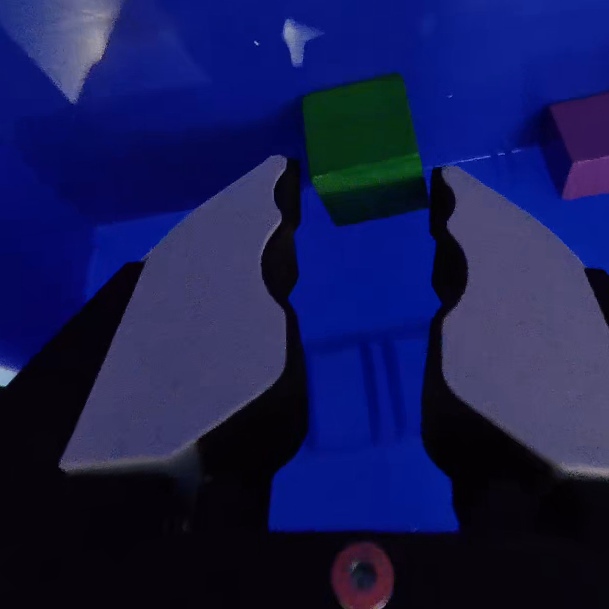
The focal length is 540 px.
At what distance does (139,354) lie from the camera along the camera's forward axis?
83 millimetres

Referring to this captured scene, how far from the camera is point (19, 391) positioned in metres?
0.080

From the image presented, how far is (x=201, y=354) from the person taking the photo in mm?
82

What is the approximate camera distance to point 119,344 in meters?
0.085

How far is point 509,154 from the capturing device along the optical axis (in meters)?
0.153

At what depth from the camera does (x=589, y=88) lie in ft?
0.419

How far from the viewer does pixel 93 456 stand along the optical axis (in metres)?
0.072

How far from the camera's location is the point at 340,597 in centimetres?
5.6
